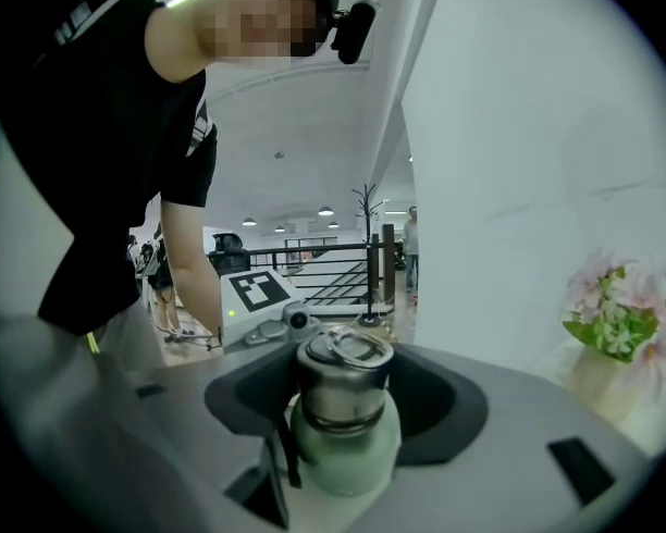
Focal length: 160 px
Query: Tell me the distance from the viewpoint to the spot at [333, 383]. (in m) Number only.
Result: 0.081
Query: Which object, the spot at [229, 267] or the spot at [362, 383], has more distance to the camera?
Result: spot at [229, 267]
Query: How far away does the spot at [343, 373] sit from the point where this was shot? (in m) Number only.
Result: 0.080
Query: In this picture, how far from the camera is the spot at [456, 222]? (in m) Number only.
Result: 0.588
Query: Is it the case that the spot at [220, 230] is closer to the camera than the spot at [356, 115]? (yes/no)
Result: no
